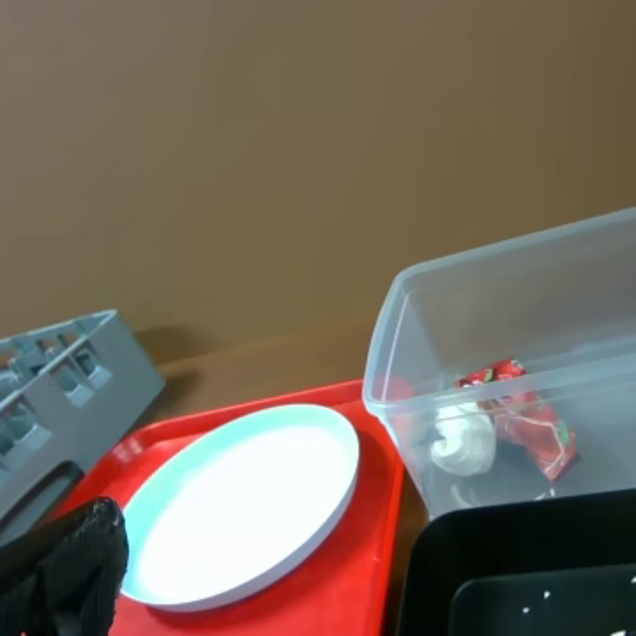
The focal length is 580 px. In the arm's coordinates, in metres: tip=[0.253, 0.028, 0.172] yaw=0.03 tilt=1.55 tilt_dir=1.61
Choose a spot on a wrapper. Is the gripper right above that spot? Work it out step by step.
Wrapper: at (522, 424)
Going straight down, the gripper lands: below the picture
Error right in the picture ≈ 0.026 m
Error up in the picture ≈ 0.160 m
Picture right, in the arm's axes = (cos(yaw), sin(yaw)) = (cos(0.03), sin(0.03)) = (1.000, 0.030)
Picture up, in the arm's axes = (-sin(yaw), cos(yaw)) = (-0.030, 1.000)
Move = error right × picture right + error up × picture up = 0.026 × (1.000, 0.030) + 0.160 × (-0.030, 1.000) = (0.021, 0.161) m
Goal = tip + move = (0.253, 0.028) + (0.021, 0.161) = (0.274, 0.189) m
Length of the move = √(0.021² + 0.161²) = 0.162 m
Lined up (within 0.02 m)? 0.162 ≥ 0.02, so no
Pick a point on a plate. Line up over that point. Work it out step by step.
Plate: at (239, 504)
Going straight down, the gripper lands: below the picture
Error right in the picture ≈ -0.183 m
Error up in the picture ≈ 0.242 m
Picture right, in the arm's axes = (cos(yaw), sin(yaw)) = (cos(0.03), sin(0.03)) = (1.000, 0.030)
Picture up, in the arm's axes = (-sin(yaw), cos(yaw)) = (-0.030, 1.000)
Move = error right × picture right + error up × picture up = -0.183 × (1.000, 0.030) + 0.242 × (-0.030, 1.000) = (-0.190, 0.237) m
Goal = tip + move = (0.253, 0.028) + (-0.190, 0.237) = (0.063, 0.265) m
Length of the move = √((-0.190)² + 0.237²) = 0.304 m
Lined up to begin with (within 0.02 m)? 0.304 ≥ 0.02, so no
